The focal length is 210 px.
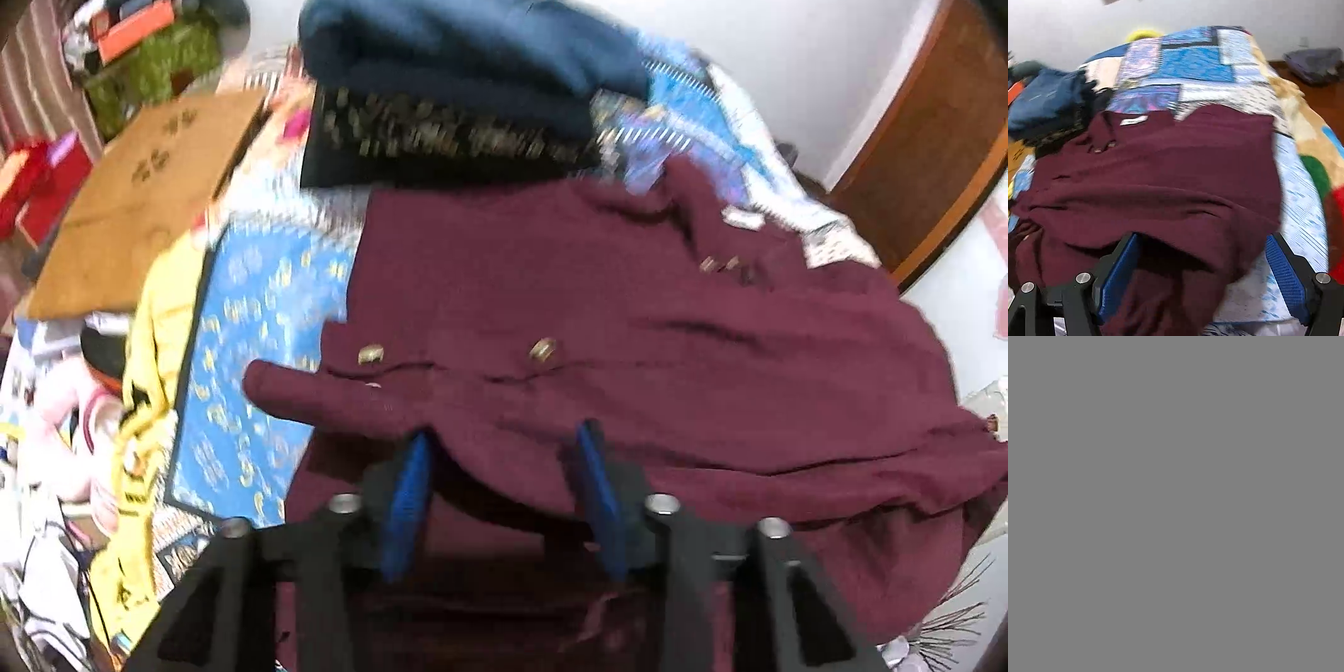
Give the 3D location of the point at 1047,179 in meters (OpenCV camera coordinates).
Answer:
(-0.305, 0.019, 0.421)

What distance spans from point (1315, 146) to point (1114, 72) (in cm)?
75.1

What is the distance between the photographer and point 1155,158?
26.1cm

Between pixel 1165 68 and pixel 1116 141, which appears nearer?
pixel 1116 141

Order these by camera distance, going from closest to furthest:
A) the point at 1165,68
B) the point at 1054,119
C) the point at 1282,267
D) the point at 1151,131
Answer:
the point at 1282,267, the point at 1151,131, the point at 1054,119, the point at 1165,68

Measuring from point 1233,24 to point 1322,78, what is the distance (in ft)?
2.471

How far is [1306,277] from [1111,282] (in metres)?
0.079

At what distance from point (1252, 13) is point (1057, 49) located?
5.182 ft

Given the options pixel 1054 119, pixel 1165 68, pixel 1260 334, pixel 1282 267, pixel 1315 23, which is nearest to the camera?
pixel 1282 267

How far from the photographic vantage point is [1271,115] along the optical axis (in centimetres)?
27.1

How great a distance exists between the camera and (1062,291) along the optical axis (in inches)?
2.44

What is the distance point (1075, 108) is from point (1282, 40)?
62.41 inches

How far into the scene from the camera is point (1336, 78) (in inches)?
44.44

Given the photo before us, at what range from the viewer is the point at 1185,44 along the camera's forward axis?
702 mm

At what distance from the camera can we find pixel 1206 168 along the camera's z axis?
226 millimetres

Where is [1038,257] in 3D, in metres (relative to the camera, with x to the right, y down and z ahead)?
(-0.181, 0.108, 0.206)

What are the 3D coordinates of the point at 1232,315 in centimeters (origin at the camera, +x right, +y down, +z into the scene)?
(5.7, 15.7, 17.6)

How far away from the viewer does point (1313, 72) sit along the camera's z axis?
42.67 inches

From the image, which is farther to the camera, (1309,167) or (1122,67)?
(1122,67)

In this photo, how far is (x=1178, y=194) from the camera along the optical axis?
183 mm

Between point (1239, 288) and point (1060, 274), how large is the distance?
198 millimetres

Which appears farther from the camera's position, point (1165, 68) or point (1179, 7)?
point (1179, 7)

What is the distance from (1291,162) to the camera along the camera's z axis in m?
0.237
